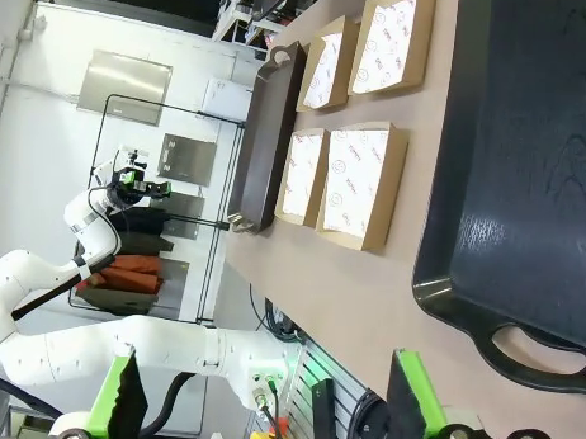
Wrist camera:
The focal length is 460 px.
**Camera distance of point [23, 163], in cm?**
The depth is 359.9 cm.

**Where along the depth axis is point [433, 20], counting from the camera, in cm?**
Roughly 48.5 cm from the viewpoint.

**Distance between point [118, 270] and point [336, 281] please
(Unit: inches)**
Roughly 140.9 in.

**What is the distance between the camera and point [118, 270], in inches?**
Maybe 149.0 in.

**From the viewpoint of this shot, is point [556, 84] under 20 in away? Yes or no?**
yes

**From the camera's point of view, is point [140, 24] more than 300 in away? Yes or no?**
no

